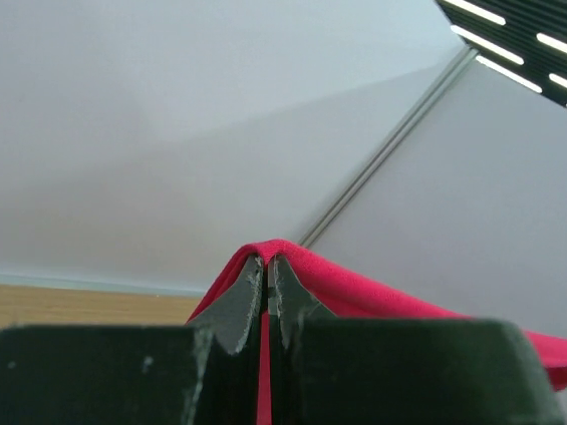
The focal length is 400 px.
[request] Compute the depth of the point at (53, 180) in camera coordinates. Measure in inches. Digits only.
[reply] 28.0
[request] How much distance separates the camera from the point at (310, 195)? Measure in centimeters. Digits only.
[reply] 108.6
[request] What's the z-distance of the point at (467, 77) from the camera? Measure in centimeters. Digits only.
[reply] 99.9
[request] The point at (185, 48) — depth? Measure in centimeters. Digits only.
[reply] 66.2
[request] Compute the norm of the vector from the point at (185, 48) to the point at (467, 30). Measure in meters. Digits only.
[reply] 2.913
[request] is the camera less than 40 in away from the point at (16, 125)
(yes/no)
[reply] Yes.
